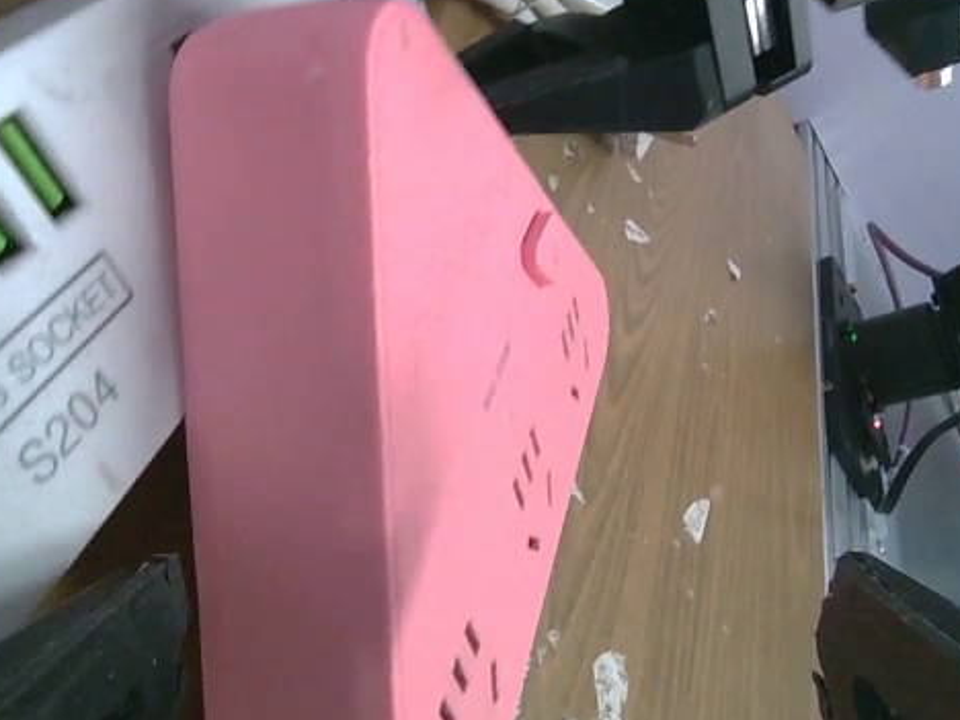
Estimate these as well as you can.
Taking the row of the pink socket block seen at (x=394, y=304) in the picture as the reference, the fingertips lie below it.
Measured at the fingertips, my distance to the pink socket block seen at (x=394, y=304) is 0.04 m.
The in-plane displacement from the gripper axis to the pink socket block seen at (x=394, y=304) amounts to 0.01 m to the left and 0.03 m up.
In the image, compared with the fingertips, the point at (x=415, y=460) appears higher.
